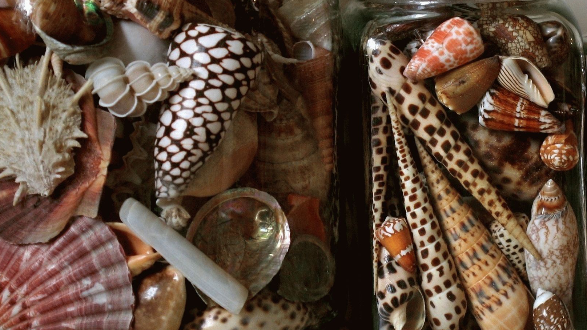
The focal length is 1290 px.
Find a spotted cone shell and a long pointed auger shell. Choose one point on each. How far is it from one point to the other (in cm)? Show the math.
Spotted cone shell: pixel (201, 101), depth ≈ 56.9 cm
Long pointed auger shell: pixel (428, 244), depth ≈ 62.2 cm
Offset in the image plane ≈ 12.3 cm
Depth offset = 62.2 − 56.9 = 5.3 cm
Straight-line distance = √(offset in the image plane² + depth offset²) = √(12.3² + 5.3²) = 13.4 cm
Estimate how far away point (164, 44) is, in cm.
58.0
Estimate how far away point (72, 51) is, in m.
0.567
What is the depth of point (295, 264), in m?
0.616
